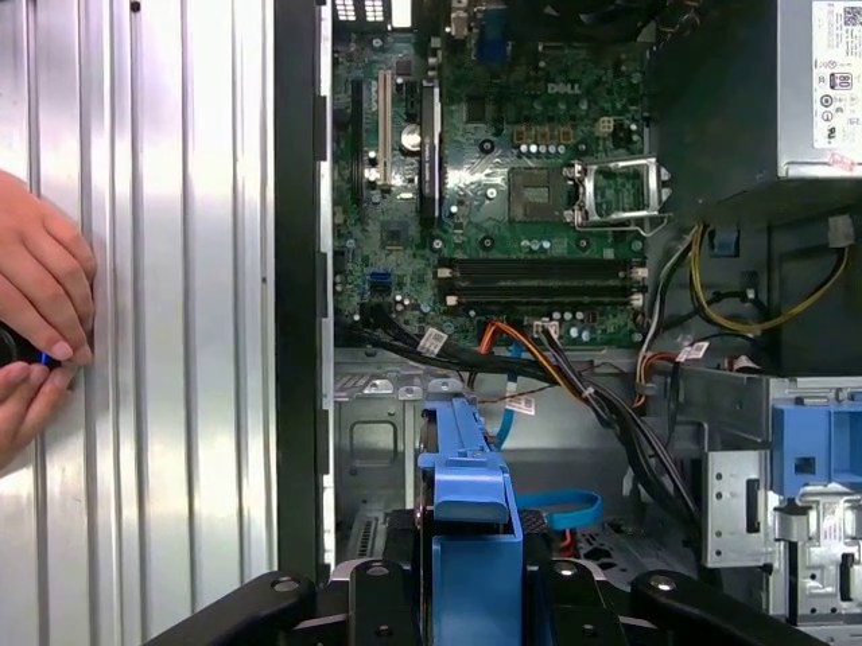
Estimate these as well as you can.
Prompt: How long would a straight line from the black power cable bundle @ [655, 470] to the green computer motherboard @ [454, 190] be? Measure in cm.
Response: approximately 24.3cm

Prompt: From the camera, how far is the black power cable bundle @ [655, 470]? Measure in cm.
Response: approximately 31.8cm

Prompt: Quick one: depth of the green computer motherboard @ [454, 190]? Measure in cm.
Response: approximately 41.4cm

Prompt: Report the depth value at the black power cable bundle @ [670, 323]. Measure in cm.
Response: approximately 42.8cm

